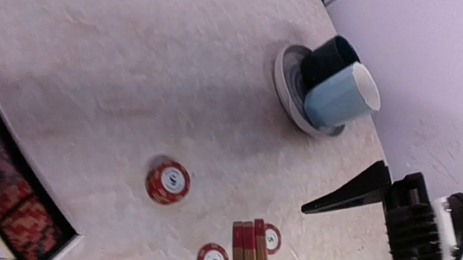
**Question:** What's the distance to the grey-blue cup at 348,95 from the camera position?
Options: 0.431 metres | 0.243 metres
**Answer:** 0.431 metres

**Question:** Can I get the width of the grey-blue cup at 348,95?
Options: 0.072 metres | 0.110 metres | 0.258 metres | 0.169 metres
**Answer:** 0.072 metres

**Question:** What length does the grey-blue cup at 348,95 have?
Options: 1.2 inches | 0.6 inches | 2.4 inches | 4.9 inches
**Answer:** 4.9 inches

